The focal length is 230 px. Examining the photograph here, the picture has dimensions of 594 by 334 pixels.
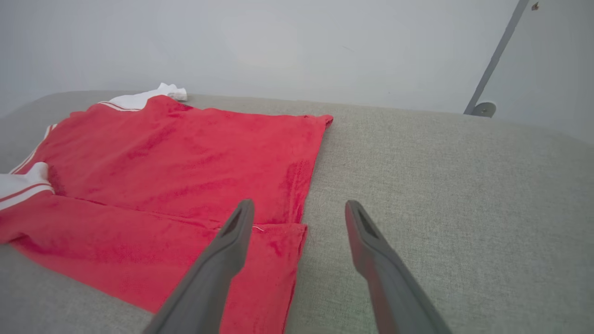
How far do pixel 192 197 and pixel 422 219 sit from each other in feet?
0.724

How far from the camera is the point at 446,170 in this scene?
0.237m

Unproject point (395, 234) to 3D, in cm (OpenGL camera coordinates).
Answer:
(8.5, -5.6, -19.4)

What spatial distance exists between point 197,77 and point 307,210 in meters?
0.524

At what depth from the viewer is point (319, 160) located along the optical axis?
0.259 meters

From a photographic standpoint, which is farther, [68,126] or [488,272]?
[68,126]

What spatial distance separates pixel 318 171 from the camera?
9.76 inches

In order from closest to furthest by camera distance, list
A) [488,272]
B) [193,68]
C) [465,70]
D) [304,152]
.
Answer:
[488,272] → [304,152] → [465,70] → [193,68]

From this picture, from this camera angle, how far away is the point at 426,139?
27.5 cm

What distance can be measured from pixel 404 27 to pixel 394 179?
0.301 meters

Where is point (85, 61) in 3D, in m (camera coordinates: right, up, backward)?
(-0.606, 0.309, -0.636)

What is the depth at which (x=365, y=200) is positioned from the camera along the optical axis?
0.715 feet

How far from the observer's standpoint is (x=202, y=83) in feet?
1.943

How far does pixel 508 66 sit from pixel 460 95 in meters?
0.082

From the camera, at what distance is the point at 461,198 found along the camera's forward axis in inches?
8.42

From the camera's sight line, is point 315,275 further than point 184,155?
No

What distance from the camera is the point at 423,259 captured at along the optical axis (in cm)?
18.0

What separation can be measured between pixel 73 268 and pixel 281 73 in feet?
1.525

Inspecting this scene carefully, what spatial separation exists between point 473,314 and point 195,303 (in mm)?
189

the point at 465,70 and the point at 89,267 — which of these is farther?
the point at 465,70

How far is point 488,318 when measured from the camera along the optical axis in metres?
0.151

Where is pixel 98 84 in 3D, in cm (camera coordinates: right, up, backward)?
(-61.2, 26.1, -69.4)

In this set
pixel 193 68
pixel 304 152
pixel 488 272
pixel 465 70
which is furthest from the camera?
pixel 193 68
